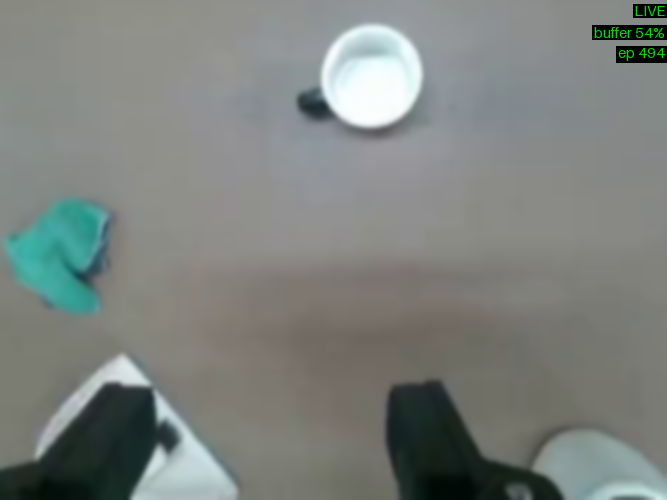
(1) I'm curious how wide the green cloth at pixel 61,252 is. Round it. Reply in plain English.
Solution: Just about 5 inches.
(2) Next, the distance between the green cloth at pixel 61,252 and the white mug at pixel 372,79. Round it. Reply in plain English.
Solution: Somewhere around 16 inches.
